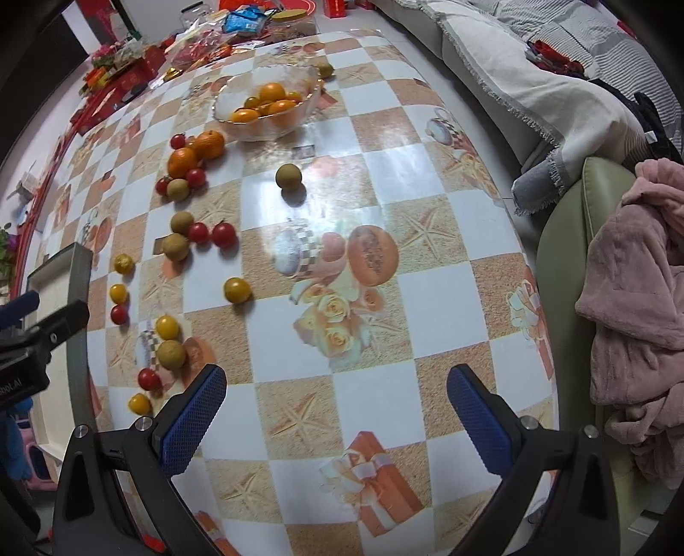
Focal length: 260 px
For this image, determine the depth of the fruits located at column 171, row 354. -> 0.179 metres.
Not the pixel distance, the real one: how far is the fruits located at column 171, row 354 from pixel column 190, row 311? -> 0.044 metres.
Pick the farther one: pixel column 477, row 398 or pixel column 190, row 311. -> Pixel column 190, row 311.
